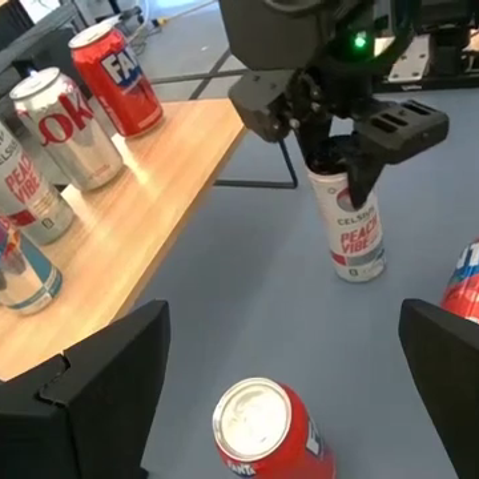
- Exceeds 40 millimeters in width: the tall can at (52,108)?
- yes
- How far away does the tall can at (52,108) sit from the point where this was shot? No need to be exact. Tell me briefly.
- That's 394 millimeters.
